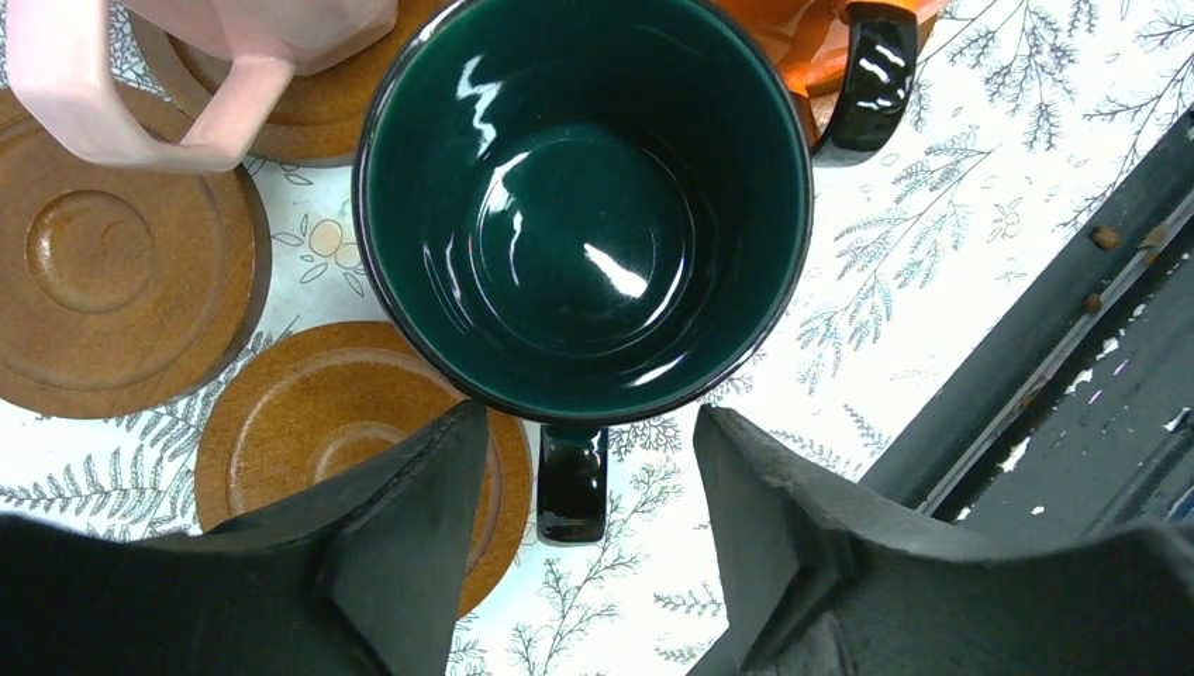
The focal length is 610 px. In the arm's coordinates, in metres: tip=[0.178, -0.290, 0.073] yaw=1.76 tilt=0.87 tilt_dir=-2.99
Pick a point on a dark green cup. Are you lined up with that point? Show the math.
Dark green cup: pixel (582, 176)
Going straight down, the gripper lands at: (591, 420)
Error right in the image ≈ -0.002 m
Error up in the image ≈ 0.057 m
Image right, in the arm's axes = (cos(yaw), sin(yaw)) = (cos(1.76), sin(1.76)) = (-0.188, 0.982)
Image up, in the arm's axes = (-sin(yaw), cos(yaw)) = (-0.982, -0.188)
Move = error right × image right + error up × image up = -0.002 × (-0.188, 0.982) + 0.057 × (-0.982, -0.188) = (-0.056, -0.013) m
Target = tip + move = (0.178, -0.290) + (-0.056, -0.013) = (0.122, -0.303) m
Distance to move = √((-0.056)² + (-0.013)²) = 0.057 m
Lined up (within 0.02 m)? 0.057 ≥ 0.02, so no
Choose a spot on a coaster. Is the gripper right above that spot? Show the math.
Coaster: pixel (337, 390)
Going straight down, the gripper lands at: (591, 420)
Error right in the image ≈ -0.082 m
Error up in the image ≈ 0.002 m
Image right, in the arm's axes = (cos(yaw), sin(yaw)) = (cos(1.76), sin(1.76)) = (-0.188, 0.982)
Image up, in the arm's axes = (-sin(yaw), cos(yaw)) = (-0.982, -0.188)
Move = error right × image right + error up × image up = -0.082 × (-0.188, 0.982) + 0.002 × (-0.982, -0.188) = (0.013, -0.081) m
Target = tip + move = (0.178, -0.290) + (0.013, -0.081) = (0.191, -0.371) m
Distance to move = √(0.013² + (-0.081)²) = 0.082 m
Lined up (within 0.02 m)? 0.082 ≥ 0.02, so no
